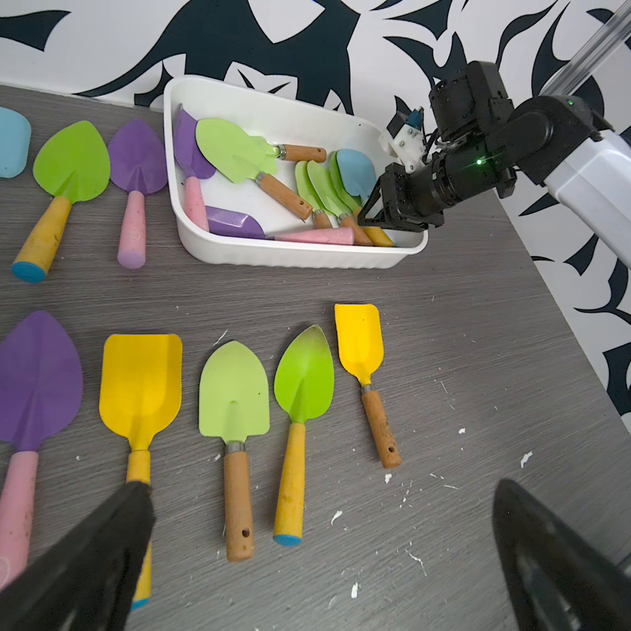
Horizontally, the pink handle at pixel (4, 561) is offset from the gripper to the left.
To line up with the yellow shovel at pixel (141, 377), the gripper must shift left.
Ignoring sideways offset, the pink handle at pixel (4, 561) is ahead of the fingertips along the approach axis by 0.07 m.
Viewed through the wrist-mounted camera, the pink handle at pixel (4, 561) is displaced vertically from the gripper's boresight by 0.16 m down.
